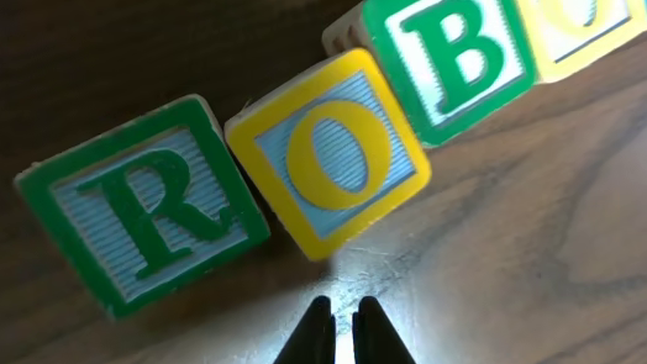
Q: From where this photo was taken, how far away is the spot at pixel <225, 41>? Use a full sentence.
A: The image puts the spot at pixel <225, 41> at a depth of 92 mm.
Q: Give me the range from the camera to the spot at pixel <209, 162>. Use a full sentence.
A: Seen from the camera, the spot at pixel <209, 162> lies at a depth of 67 mm.
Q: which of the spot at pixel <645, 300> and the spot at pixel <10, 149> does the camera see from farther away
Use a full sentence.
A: For the spot at pixel <645, 300> versus the spot at pixel <10, 149>, the deeper object is the spot at pixel <645, 300>.
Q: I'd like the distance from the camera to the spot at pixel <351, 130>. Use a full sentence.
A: The estimated depth of the spot at pixel <351, 130> from the camera is 73 mm.
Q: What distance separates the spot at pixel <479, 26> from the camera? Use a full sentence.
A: In this image, the depth of the spot at pixel <479, 26> is roughly 75 mm.
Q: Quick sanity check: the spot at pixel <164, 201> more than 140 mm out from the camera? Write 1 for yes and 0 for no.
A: 0
